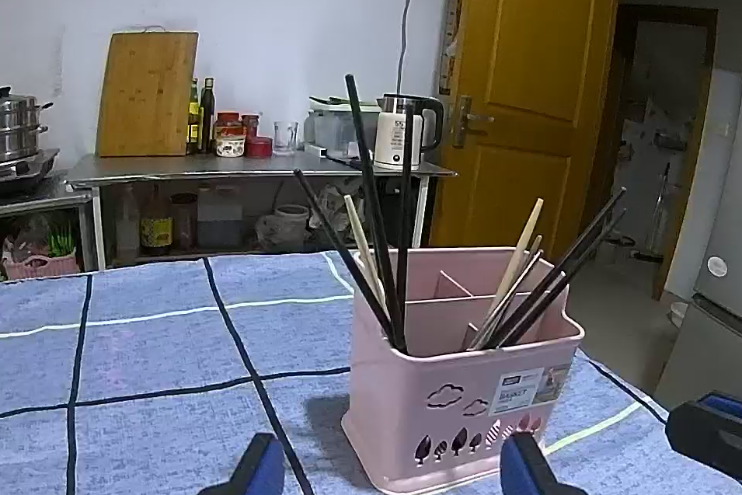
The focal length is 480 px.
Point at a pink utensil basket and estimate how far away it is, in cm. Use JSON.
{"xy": [459, 406], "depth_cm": 29.7}
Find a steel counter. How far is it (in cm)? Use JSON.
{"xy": [257, 166], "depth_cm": 132.3}
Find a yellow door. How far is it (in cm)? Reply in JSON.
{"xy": [528, 112], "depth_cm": 167.4}
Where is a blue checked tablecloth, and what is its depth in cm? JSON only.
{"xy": [85, 484], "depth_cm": 26.7}
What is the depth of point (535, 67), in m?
1.590
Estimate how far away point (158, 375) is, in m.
0.389
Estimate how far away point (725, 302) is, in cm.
98.3
